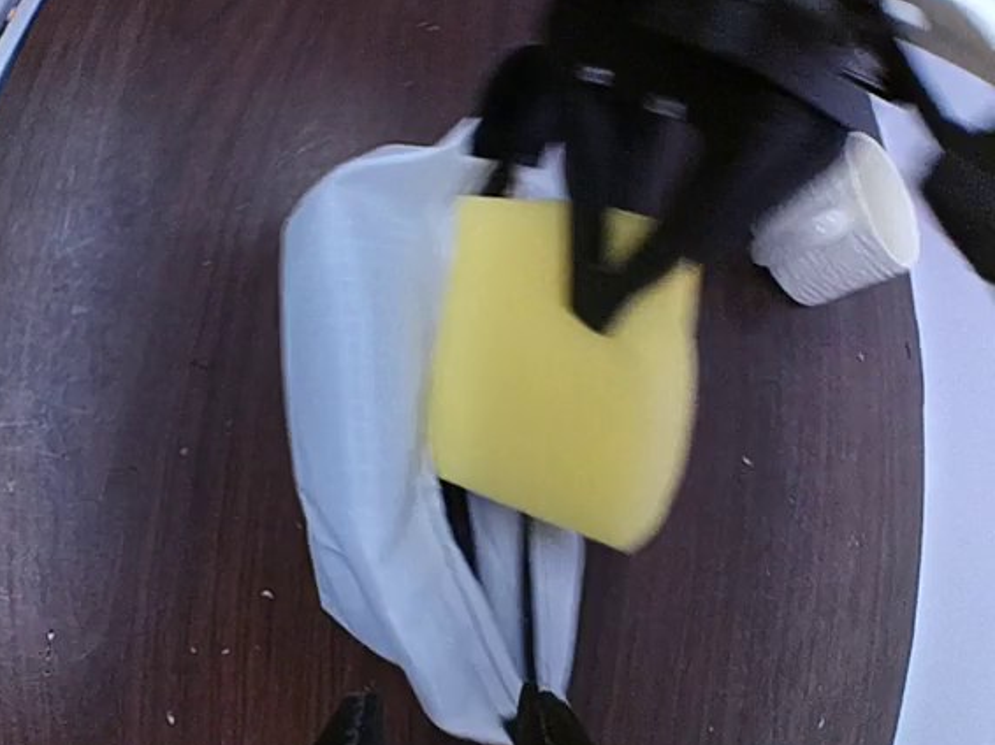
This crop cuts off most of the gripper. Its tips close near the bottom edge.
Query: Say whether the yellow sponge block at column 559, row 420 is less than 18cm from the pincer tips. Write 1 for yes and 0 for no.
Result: 1
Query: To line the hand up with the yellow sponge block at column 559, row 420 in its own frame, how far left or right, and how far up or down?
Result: right by 2.9cm, then up by 2.0cm
